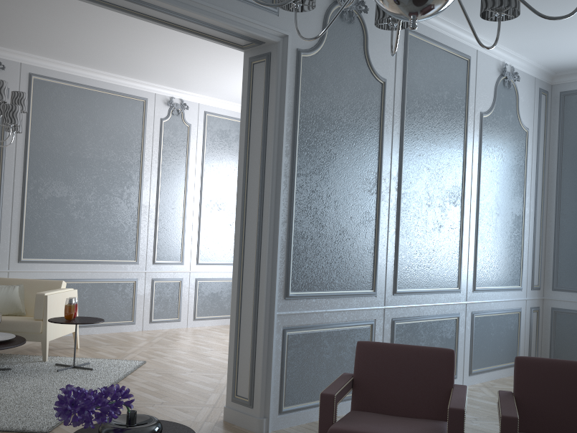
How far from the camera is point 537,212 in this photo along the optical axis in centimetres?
574

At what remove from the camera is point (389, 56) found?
14.0ft

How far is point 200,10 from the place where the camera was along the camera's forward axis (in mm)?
3233

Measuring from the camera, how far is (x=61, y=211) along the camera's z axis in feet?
21.3

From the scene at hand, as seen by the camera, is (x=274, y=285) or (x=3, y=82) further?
(x=3, y=82)

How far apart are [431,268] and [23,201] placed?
3.98 metres

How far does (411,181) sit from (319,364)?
146cm

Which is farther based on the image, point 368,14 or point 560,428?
point 368,14

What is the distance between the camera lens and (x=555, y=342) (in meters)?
5.73

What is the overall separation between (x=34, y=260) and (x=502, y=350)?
4.46 m

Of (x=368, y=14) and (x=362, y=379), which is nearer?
(x=362, y=379)

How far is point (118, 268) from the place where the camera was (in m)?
6.91

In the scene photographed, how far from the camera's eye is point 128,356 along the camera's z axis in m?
5.57

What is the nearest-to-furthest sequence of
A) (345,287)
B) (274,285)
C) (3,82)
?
(274,285), (345,287), (3,82)

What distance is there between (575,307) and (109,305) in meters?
4.66

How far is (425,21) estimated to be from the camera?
14.8ft

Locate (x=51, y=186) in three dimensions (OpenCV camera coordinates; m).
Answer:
(-2.36, -0.30, 6.41)

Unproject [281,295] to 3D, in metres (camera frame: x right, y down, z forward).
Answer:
(-0.04, 0.45, 3.60)

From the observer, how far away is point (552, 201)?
5.84m

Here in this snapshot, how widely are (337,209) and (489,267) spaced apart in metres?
1.89

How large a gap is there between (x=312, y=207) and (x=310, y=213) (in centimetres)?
5

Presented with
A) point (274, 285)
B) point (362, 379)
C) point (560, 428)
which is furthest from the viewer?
point (274, 285)

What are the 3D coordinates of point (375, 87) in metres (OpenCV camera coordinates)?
(0.57, -0.84, 4.15)
